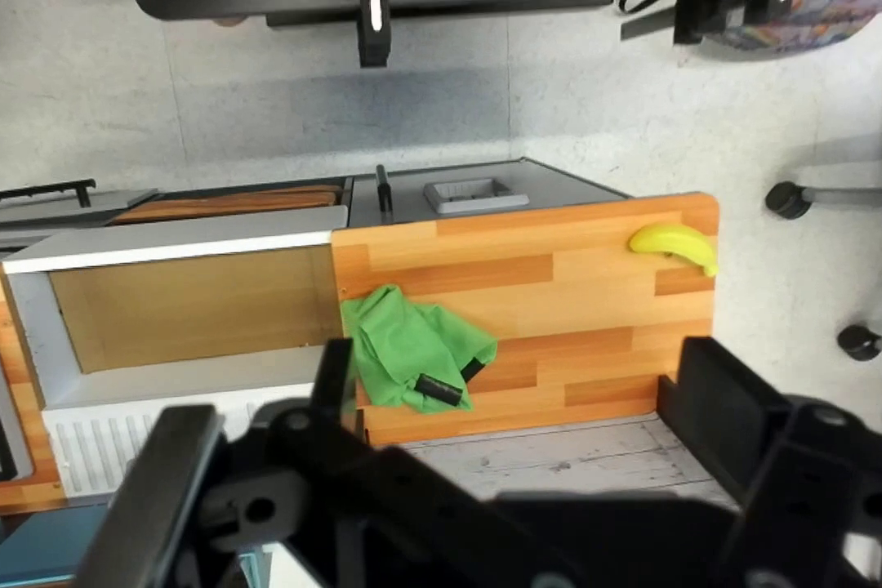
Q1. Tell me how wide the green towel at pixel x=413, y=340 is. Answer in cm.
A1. That'd be about 13.2 centimeters.

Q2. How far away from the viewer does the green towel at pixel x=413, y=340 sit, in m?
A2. Around 0.586 meters.

